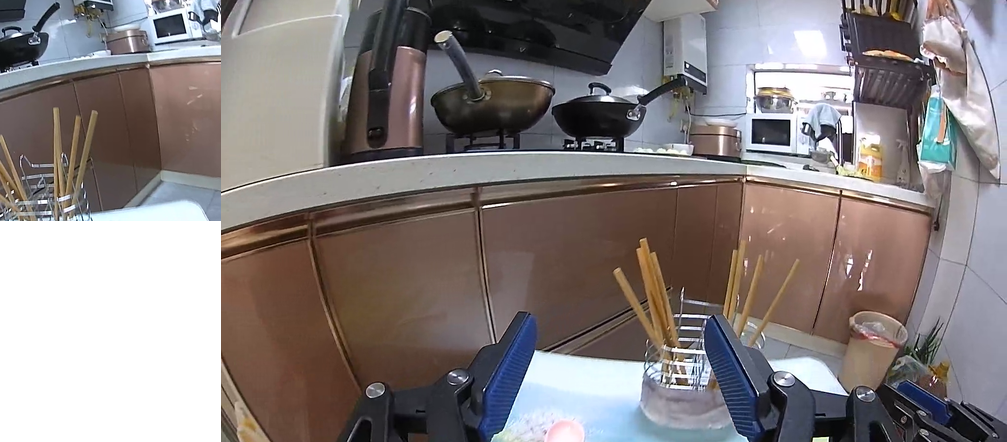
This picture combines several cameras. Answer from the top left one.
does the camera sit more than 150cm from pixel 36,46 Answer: no
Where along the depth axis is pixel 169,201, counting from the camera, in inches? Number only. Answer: 45.8
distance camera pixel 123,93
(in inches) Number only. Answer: 41.5
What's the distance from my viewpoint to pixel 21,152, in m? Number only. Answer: 0.622
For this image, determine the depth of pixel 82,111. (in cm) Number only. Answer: 83.8
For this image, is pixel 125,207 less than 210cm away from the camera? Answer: yes
